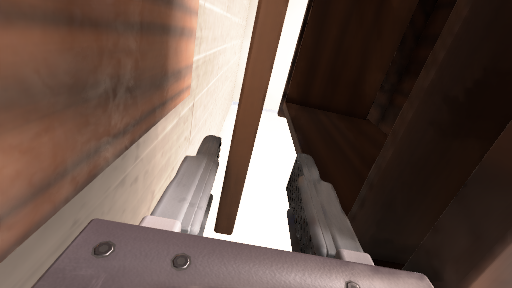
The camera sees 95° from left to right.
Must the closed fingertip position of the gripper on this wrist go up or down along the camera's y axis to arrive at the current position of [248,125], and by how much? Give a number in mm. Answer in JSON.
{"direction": "up", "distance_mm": 22}

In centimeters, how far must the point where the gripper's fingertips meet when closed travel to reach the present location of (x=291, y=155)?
179.4

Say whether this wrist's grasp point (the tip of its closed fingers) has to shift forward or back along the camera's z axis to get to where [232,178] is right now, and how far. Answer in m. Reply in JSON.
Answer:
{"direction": "back", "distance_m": 0.025}

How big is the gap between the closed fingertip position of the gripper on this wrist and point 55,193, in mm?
156

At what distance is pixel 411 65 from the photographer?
46.5cm

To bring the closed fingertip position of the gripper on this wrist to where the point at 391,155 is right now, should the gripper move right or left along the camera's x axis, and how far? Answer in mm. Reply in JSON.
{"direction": "right", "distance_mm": 69}

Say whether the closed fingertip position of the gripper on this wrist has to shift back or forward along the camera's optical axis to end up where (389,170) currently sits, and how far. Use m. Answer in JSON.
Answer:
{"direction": "back", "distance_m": 0.029}

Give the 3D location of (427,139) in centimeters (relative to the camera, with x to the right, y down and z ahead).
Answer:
(8.4, -0.2, 11.6)

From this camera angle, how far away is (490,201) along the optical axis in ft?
0.226

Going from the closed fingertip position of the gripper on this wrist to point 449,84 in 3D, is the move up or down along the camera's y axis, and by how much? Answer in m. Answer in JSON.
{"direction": "up", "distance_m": 0.039}

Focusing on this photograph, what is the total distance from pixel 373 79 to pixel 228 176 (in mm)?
421

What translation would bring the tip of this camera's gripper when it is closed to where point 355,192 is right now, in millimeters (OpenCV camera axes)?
(93, 33, 67)

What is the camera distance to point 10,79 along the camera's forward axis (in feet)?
0.419

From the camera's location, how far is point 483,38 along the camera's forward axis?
9.6cm

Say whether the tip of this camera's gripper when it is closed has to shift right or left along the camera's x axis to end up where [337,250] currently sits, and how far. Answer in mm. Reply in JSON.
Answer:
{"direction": "right", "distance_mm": 29}

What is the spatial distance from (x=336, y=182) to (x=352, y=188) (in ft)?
0.051

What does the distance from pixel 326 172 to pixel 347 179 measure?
0.071 feet

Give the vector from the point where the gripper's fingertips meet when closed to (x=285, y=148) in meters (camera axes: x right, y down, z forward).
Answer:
(0.252, 0.026, 1.864)

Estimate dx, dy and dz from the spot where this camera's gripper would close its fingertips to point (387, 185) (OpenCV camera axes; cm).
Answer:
(7.1, 1.0, -2.5)

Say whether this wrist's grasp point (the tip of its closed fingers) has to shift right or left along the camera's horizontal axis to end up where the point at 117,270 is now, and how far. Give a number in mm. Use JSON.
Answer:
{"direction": "left", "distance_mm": 30}
